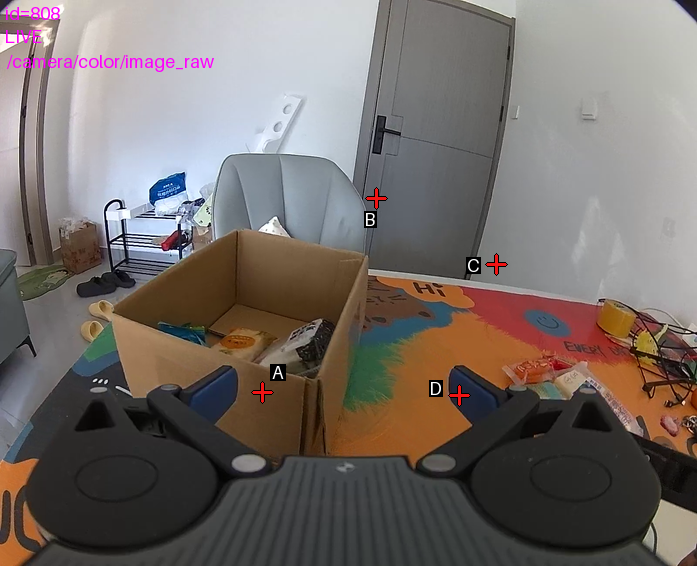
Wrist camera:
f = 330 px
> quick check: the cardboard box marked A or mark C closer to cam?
cardboard box marked A
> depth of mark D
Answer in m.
0.12
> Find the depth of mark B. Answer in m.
1.88
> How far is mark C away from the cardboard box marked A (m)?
1.82
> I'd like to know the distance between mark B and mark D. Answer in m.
1.86
